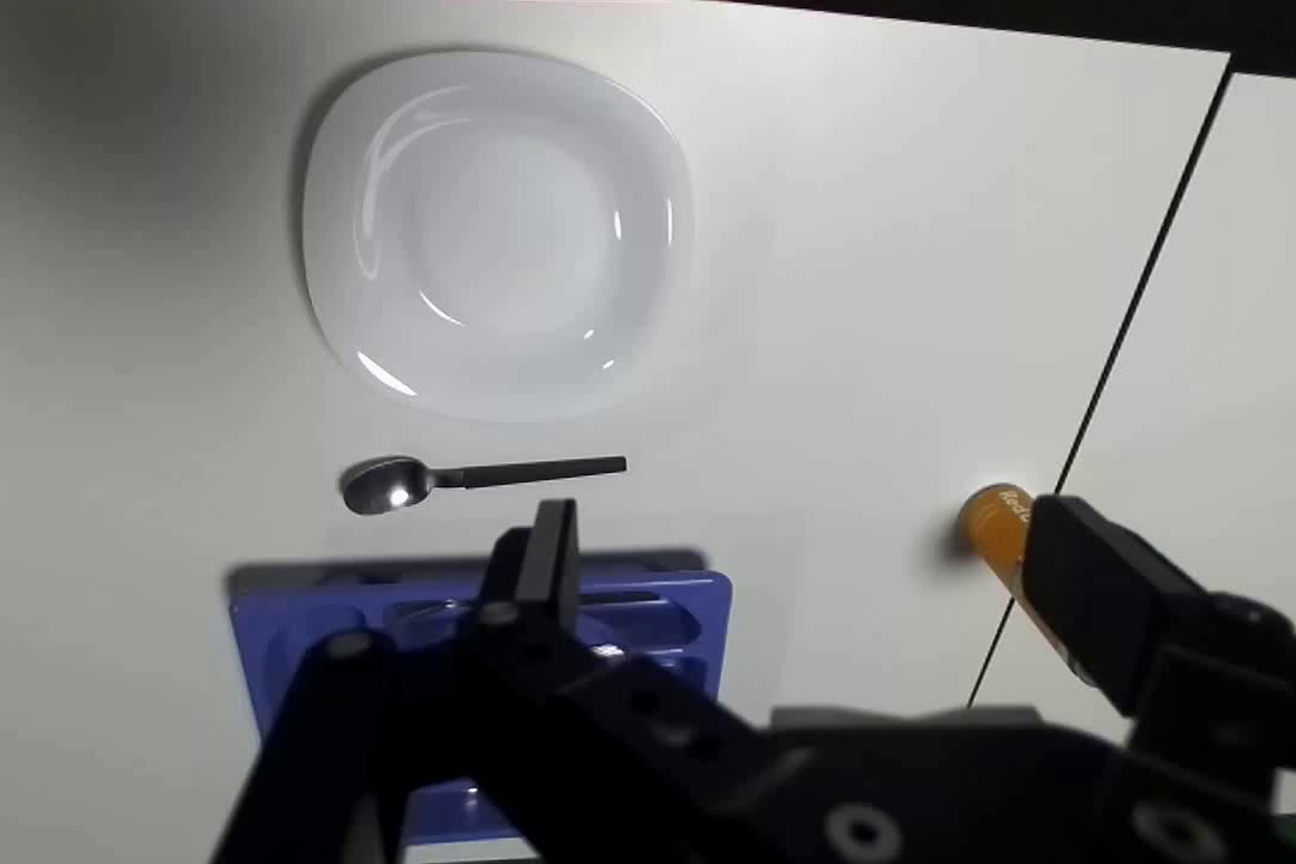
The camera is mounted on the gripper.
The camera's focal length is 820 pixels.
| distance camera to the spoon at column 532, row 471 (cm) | 57.0 |
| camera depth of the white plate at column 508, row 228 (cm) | 49.1 |
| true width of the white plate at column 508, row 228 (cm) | 22.4 |
